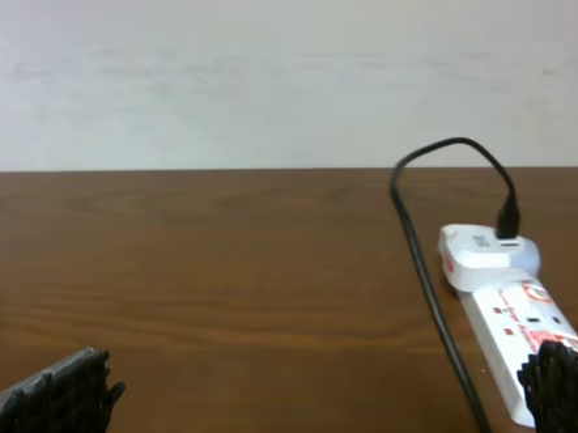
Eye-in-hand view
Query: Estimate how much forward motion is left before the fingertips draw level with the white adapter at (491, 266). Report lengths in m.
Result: About 0.215 m.
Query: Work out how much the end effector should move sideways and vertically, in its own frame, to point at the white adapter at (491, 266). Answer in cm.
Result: Go 13.9 cm right and 8.7 cm down.
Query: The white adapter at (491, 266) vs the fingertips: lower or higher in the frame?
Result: The white adapter at (491, 266) is higher in the frame.
